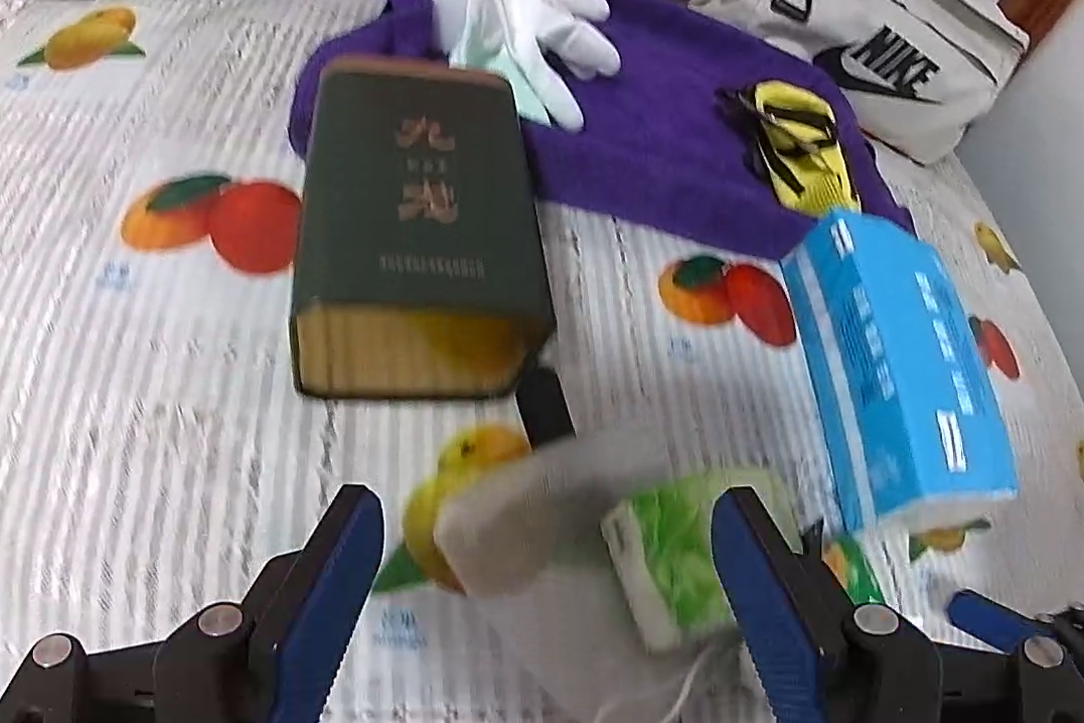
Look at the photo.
To reach the purple towel seen at [659, 163], the dark green book would have to move horizontally in the image, toward the right.
the small green tissue pack is the destination; in depth from the camera, the purple towel seen at [659, 163] goes closer
Left/right direction to push the white drawstring pouch to the dark green book: left.
Relative to the grey waist bag seen at [850, 42], the dark green book seen at [413, 234] is, in the camera's directions, 28 cm left, 20 cm down and 23 cm back.
the depth move for the grey waist bag seen at [850, 42] to reach the white drawstring pouch, relative to the camera, is closer
The small green tissue pack, when compared with the dark green book in the photo, sits on the right.
